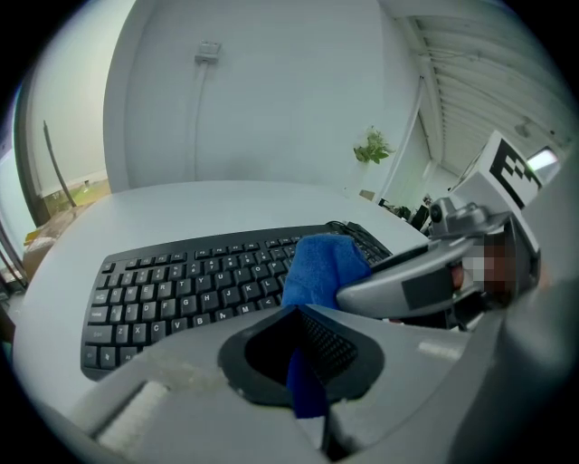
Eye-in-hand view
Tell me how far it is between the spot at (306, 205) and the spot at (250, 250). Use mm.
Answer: ~264mm
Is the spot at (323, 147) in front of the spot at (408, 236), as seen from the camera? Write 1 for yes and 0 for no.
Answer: 0
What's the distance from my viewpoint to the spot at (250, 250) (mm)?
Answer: ~158mm
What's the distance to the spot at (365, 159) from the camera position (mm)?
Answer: ~480mm
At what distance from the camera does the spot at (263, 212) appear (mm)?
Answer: ~294mm
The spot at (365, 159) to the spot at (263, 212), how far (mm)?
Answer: ~479mm
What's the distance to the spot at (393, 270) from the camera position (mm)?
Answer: ~73mm
